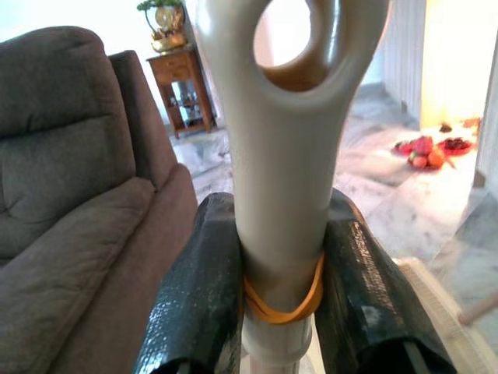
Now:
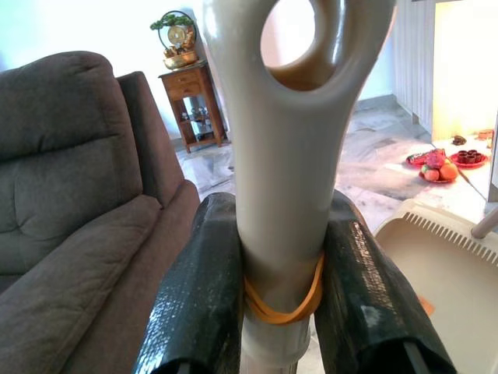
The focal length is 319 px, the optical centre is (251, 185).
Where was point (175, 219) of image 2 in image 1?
[169, 202]
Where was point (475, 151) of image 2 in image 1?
[461, 138]
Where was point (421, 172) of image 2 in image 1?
[409, 159]
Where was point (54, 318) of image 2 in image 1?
[52, 297]
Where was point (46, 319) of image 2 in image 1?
[44, 298]
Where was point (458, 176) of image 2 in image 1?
[445, 163]
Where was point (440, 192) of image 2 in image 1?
[427, 178]
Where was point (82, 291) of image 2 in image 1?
[79, 271]
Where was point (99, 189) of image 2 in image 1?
[91, 170]
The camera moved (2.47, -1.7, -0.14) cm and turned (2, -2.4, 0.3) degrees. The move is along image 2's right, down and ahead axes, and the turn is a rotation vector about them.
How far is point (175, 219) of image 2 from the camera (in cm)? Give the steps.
Same point in image 1: (169, 202)
Lens distortion: small
Corrected for the turn = (169, 202) rotated by (-2, 2.4, -0.3) degrees = (183, 213)
Shift in x = 183 - 175 = 8 px, too small to triangulate
Depth by eye ~ 94.2 cm
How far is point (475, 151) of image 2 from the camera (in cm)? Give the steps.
Same point in image 1: (461, 138)
Lens distortion: small
Corrected for the turn = (461, 138) rotated by (-2, 2.4, -0.3) degrees = (479, 147)
Shift in x = 479 - 475 = 4 px, too small to triangulate
Depth by eye ~ 158.8 cm
